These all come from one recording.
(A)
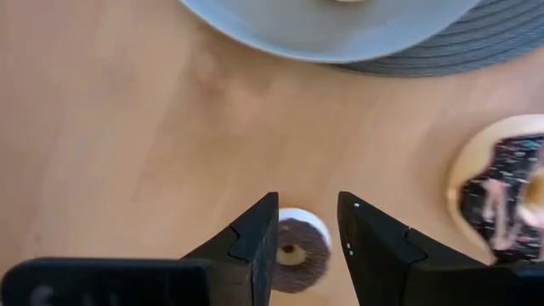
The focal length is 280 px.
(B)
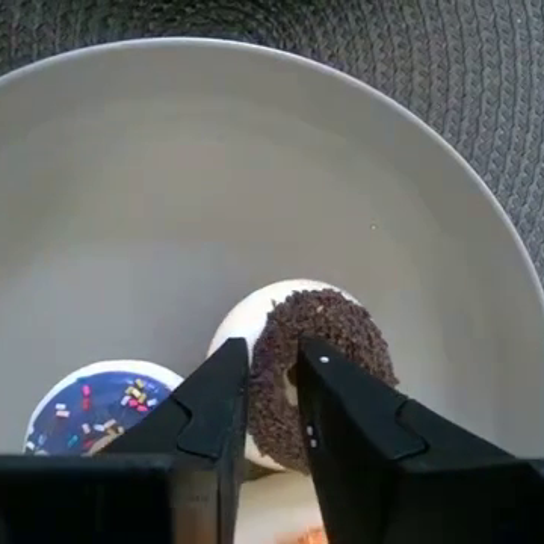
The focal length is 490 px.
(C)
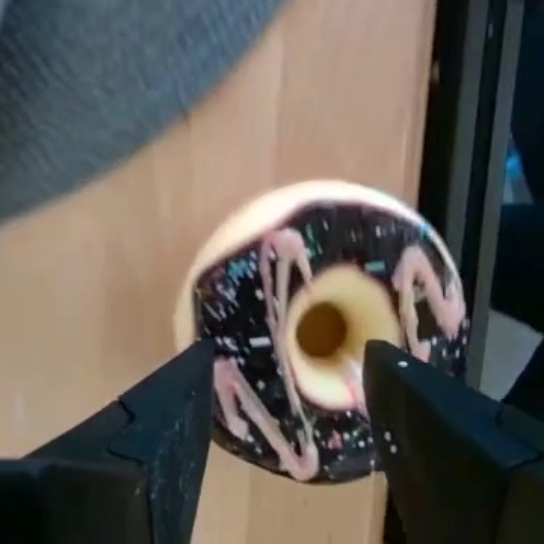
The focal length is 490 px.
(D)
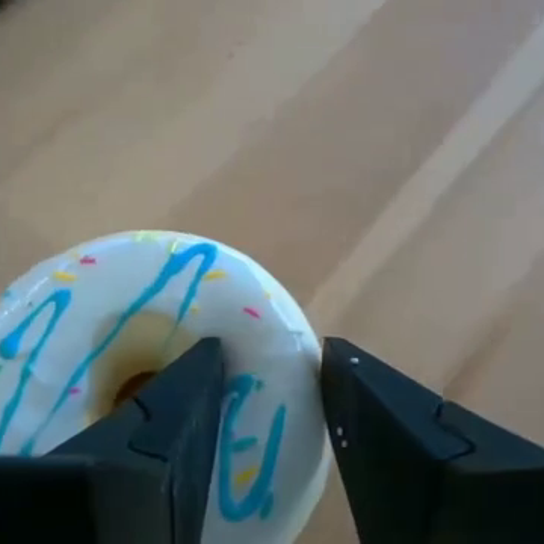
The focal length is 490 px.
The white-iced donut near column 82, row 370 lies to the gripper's left.
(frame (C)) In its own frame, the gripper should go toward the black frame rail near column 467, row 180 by 63 mm to the right and 32 mm up.
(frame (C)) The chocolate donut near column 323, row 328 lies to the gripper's right.
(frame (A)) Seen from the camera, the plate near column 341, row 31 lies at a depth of 135 mm.
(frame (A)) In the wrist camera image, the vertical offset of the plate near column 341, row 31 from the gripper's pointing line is 67 mm up.
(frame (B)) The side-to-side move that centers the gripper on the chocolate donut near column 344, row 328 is 17 mm to the right.
